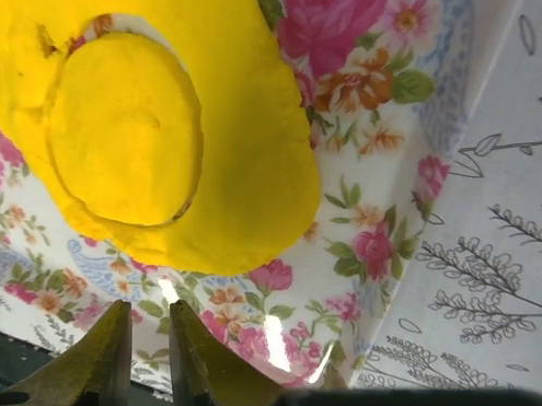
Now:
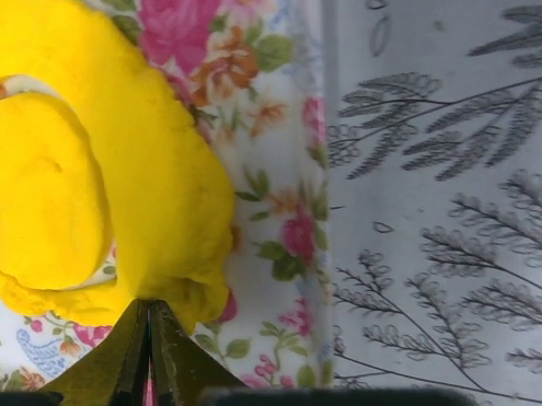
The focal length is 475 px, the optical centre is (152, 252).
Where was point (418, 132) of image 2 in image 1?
out of view
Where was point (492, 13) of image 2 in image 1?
out of view
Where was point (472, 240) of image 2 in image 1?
out of view
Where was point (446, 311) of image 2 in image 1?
out of view
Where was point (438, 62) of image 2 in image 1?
out of view
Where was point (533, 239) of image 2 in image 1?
out of view
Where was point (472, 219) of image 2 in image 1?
out of view
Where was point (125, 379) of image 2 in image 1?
on the gripper
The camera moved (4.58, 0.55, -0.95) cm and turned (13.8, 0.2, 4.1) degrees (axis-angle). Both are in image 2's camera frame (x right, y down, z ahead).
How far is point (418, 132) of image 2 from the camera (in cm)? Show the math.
Match in image 1: out of view, so can't triangulate
Depth ~ 10.5 cm
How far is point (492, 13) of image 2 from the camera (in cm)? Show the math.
Match in image 1: out of view, so can't triangulate
Depth ~ 9.2 cm
